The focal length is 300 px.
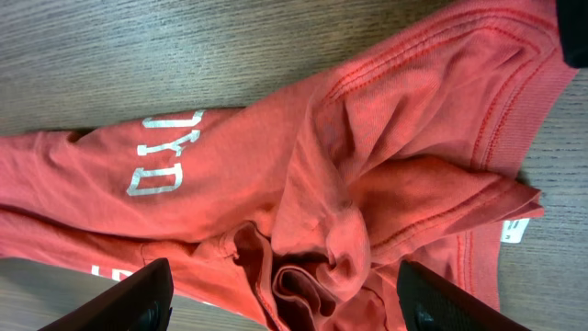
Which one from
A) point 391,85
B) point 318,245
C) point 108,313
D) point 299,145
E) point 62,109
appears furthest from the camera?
point 62,109

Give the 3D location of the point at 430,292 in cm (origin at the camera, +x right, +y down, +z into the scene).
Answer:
(3.5, 3.3, 7.5)

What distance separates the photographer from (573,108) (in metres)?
0.131

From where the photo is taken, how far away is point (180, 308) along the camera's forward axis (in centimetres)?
28.7

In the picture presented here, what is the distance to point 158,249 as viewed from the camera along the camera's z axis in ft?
0.703

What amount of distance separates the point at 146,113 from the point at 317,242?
13.2cm

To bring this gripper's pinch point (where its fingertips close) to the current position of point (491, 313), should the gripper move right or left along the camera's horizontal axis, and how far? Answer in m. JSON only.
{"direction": "right", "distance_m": 0.042}

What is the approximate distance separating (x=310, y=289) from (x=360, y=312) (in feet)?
0.163

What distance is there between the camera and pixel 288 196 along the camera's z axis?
0.156 m

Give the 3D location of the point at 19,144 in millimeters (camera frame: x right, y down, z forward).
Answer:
(-199, -15, 217)

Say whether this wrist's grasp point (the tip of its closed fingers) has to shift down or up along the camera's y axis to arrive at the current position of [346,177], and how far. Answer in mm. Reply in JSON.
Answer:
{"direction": "up", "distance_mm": 28}

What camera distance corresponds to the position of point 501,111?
5.36 inches

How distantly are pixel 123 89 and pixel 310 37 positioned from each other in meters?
0.121

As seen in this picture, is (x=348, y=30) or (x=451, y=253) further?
(x=451, y=253)

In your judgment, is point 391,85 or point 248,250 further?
point 248,250

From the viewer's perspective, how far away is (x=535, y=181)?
15.1 centimetres

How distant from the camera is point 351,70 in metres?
0.127

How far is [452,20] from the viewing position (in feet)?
0.373

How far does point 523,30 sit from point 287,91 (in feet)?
0.327

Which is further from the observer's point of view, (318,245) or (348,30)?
(318,245)

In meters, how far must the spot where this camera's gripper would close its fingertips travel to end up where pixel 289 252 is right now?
0.080

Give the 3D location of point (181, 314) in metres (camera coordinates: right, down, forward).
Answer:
(-0.108, 0.148, 0.292)

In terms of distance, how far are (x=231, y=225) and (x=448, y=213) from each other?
0.124 metres

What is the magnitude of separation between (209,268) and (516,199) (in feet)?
0.605

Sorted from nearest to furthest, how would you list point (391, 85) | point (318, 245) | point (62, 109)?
point (391, 85) < point (318, 245) < point (62, 109)

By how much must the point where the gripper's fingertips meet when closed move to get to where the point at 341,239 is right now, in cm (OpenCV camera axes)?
(2.5, 0.2, 5.2)

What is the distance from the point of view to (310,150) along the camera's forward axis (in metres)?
0.141
